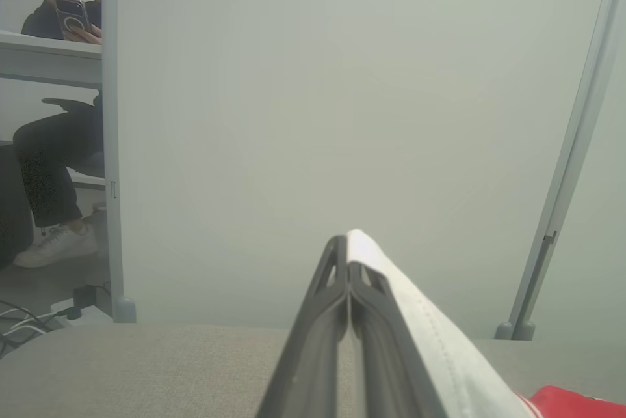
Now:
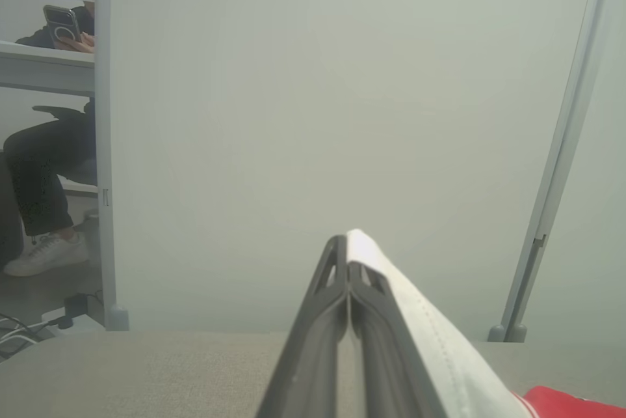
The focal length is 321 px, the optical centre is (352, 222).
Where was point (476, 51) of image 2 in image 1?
[488, 42]
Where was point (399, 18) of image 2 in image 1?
[410, 8]
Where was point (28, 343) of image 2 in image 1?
[37, 333]
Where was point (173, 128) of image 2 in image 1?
[180, 120]
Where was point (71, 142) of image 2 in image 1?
[79, 134]
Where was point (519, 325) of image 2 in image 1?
[528, 322]
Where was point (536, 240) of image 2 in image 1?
[546, 237]
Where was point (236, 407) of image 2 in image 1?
[242, 401]
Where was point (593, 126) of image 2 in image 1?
[608, 121]
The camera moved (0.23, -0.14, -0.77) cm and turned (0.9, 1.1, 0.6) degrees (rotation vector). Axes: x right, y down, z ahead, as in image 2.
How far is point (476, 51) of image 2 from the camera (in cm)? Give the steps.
Same point in image 1: (488, 42)
Lens distortion: small
Corrected for the turn = (488, 42) rotated by (-0.9, -1.1, -0.6) degrees = (478, 49)
Parallax in x = 478 - 476 = 2 px, too small to triangulate
Depth by eye: about 67.0 cm
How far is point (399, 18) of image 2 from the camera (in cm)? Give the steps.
Same point in image 1: (410, 8)
Lens distortion: small
Corrected for the turn = (410, 8) rotated by (-0.9, -1.1, -0.6) degrees = (401, 15)
Parallax in y = 15 - 18 = -3 px, too small to triangulate
Depth by eye: about 63.1 cm
